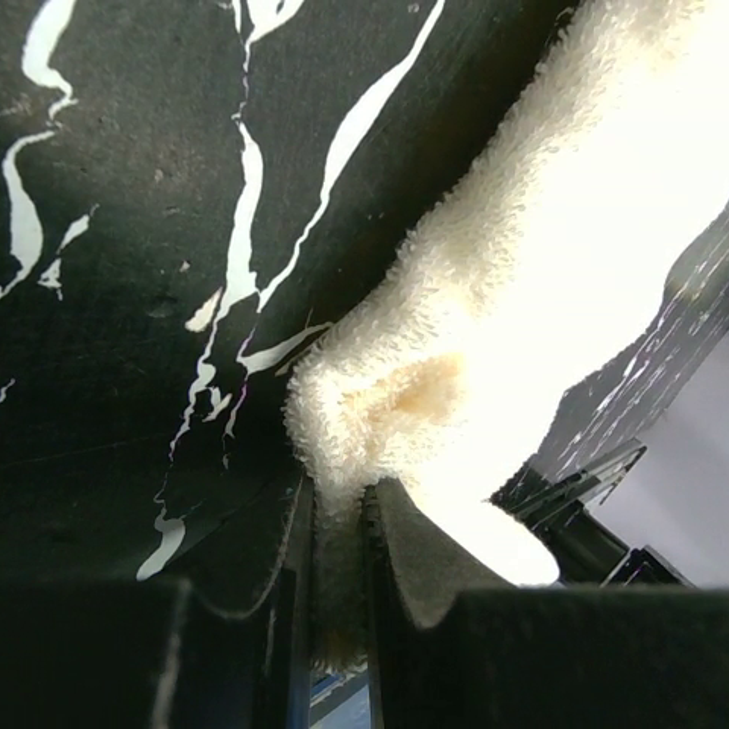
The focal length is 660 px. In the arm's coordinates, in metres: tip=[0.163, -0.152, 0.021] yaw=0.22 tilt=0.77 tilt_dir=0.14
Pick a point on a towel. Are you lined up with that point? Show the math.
Towel: at (567, 258)
Spot straight below the gripper: (318, 434)
Error right in the picture ≈ 0.045 m
Error up in the picture ≈ 0.042 m
Picture right, in the arm's axes = (cos(yaw), sin(yaw)) = (cos(0.22), sin(0.22)) = (0.976, 0.218)
Picture up, in the arm's axes = (-sin(yaw), cos(yaw)) = (-0.218, 0.976)
Move = error right · picture right + error up · picture up = 0.045 · (0.976, 0.218) + 0.042 · (-0.218, 0.976) = (0.035, 0.051) m
New position = tip + move = (0.163, -0.152) + (0.035, 0.051) = (0.198, -0.101) m
Distance to move = √(0.035² + 0.051²) = 0.062 m
Lined up (within 0.02 m)? 0.062 ≥ 0.02, so no
